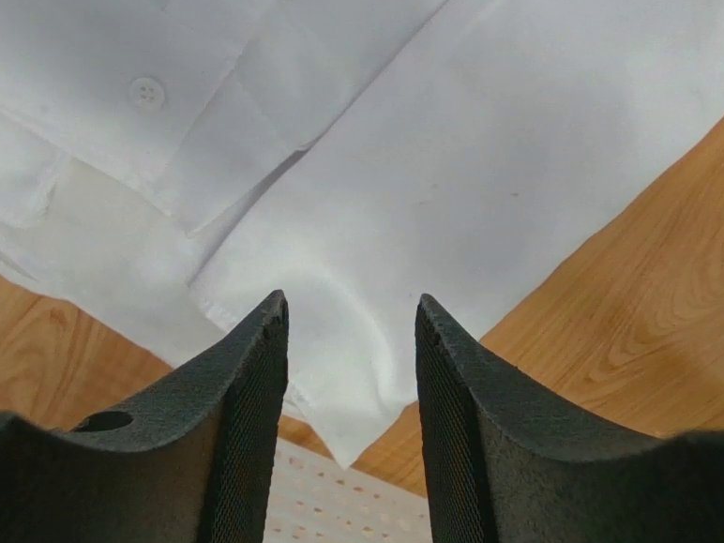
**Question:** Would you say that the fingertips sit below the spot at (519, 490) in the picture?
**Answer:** no

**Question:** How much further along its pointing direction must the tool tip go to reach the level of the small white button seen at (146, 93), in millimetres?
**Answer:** 88 mm

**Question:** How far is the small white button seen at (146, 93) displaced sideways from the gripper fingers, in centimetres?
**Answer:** left 7.0 cm

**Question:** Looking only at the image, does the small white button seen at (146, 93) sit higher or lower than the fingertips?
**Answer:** higher

